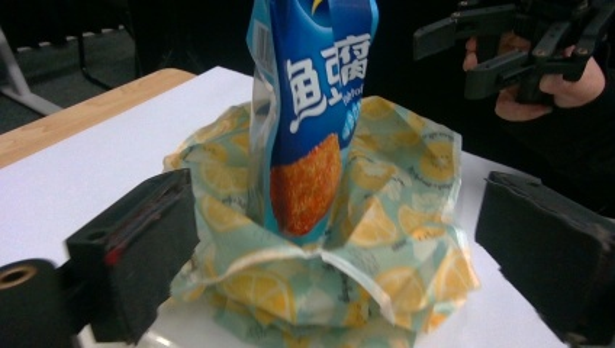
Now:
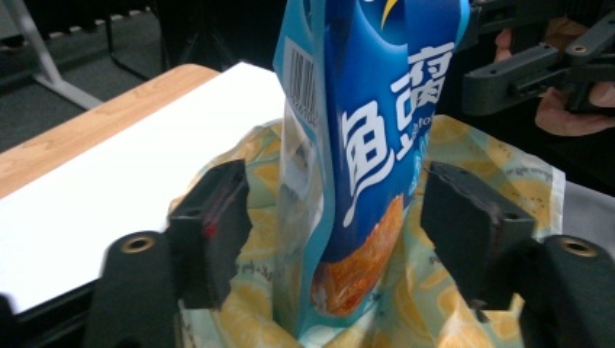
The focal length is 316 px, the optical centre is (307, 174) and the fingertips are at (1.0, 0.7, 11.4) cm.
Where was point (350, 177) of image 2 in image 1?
[294, 103]
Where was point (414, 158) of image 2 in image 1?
[347, 114]
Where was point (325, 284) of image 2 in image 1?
[281, 191]
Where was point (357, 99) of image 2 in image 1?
[297, 54]
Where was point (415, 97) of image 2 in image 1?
[346, 72]
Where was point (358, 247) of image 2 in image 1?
[303, 156]
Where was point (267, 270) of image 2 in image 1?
[241, 201]
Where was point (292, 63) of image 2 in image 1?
[258, 36]
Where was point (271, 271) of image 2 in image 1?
[245, 203]
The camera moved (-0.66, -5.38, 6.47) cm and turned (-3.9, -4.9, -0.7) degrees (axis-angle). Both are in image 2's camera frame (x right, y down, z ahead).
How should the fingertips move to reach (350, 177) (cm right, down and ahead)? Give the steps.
Match in image 1: (294, 103)
Lens distortion: small
With the camera's turn undone = (294, 103) rotated by (3.9, 4.9, 0.7) degrees = (322, 80)
Disparity in y = 80 − 177 = -97 px
Pixels from centre = 80 − 174 = -94 px
Depth = (focal length × move down − pixels from centre × move ahead) ÷ disparity = (316 × (-5.38) − (-94) × 6.47) ÷ (-97) = (-1700.08 − (-608.18)) ÷ (-97) = -1091.9 ÷ (-97) = 11.3 cm
Right of the camera = (x − centre x) × depth ÷ focal length = (350 − 307) × 11.3 ÷ 316 = 1.5 cm
Down from the camera = (y − centre y) × depth ÷ focal length = (177 − 174) × 11.3 ÷ 316 = 0.1 cm
From the fingertips = (right, down, depth) − fingertips = (1.5, 0.1, 11.3) − (1.0, 0.7, 11.4) = (0.5, -0.6, -0.1) cm
Between the fingers? yes
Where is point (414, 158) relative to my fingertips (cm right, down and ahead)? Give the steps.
Match in image 1: (347, 114)
Lens distortion: small
With the camera's turn undone = (347, 114) rotated by (3.9, 4.9, 0.7) degrees = (377, 91)
Disparity in y = 91 − 158 = -67 px
Pixels from centre = 91 − 174 = -83 px
Depth = (focal length × move down − pixels from centre × move ahead) ÷ disparity = (316 × (-5.38) − (-83) × 6.47) ÷ (-67) = (-1700.08 − (-537.01)) ÷ (-67) = -1163.07 ÷ (-67) = 17.4 cm
Right of the camera = (x − centre x) × depth ÷ focal length = (414 − 307) × 17.4 ÷ 316 = 5.9 cm
Down from the camera = (y − centre y) × depth ÷ focal length = (158 − 174) × 17.4 ÷ 316 = -0.9 cm
From the fingertips = (right, down, depth) − fingertips = (5.9, -0.9, 17.4) − (1.0, 0.7, 11.4) = (4.9, -1.6, 6.0) cm
Between the fingers? no
